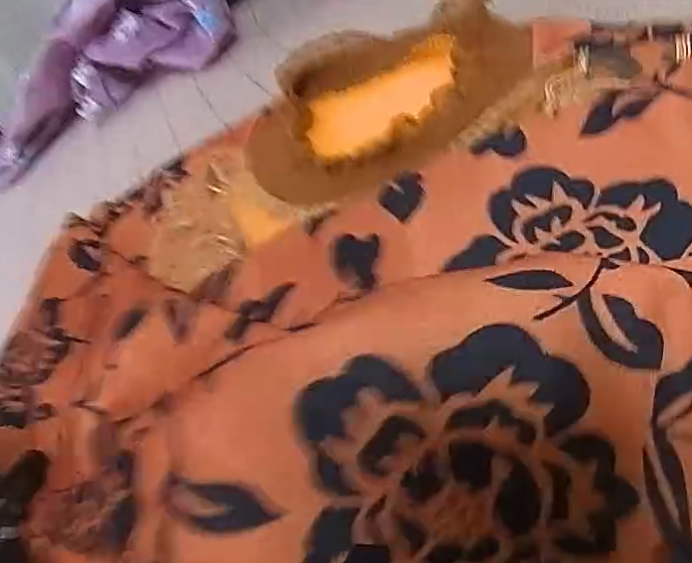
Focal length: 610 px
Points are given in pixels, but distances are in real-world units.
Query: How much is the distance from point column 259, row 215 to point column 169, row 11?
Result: 30.4 cm
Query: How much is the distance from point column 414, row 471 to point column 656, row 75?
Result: 16.6 cm
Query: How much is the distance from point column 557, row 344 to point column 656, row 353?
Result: 2.4 cm
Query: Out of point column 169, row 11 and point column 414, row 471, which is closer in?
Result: point column 414, row 471
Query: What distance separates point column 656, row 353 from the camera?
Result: 12.6 cm
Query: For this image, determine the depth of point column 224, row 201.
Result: 30.8 cm
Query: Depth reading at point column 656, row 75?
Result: 19.4 cm
